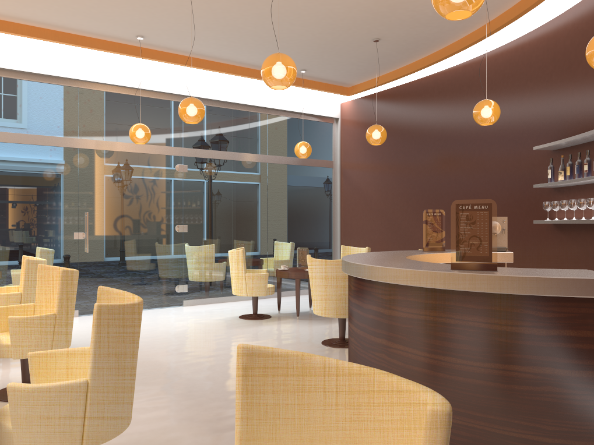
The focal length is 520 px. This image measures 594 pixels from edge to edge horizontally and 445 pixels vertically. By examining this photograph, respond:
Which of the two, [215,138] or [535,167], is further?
[215,138]

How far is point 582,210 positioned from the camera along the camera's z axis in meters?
5.61

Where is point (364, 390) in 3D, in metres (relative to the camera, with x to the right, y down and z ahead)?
(0.18, 0.45, 1.37)

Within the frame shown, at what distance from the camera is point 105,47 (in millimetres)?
7371

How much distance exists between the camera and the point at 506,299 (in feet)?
9.13

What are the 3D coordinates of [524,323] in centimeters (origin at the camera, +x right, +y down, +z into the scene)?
(120, 54, 274)

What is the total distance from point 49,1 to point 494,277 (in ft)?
19.5

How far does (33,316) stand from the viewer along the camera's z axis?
12.9 ft

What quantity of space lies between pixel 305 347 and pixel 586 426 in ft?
11.2

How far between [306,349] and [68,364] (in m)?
3.17

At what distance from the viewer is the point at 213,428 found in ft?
11.3

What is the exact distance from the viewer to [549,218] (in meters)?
6.18

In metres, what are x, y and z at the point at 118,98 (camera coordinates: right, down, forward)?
(-2.76, -1.93, 8.00)

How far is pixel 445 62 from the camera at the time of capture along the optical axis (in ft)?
26.3

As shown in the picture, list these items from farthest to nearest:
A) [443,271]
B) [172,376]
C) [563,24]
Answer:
[563,24], [172,376], [443,271]

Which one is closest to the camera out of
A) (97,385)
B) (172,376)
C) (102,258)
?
(97,385)

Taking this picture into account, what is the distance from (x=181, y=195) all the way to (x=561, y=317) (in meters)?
6.82

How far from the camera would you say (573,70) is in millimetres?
5752

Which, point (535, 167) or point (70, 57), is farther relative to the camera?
point (70, 57)

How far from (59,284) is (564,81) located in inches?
223

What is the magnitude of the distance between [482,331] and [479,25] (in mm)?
5329

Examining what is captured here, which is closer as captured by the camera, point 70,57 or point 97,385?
point 97,385

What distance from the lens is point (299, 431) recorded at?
1464 millimetres
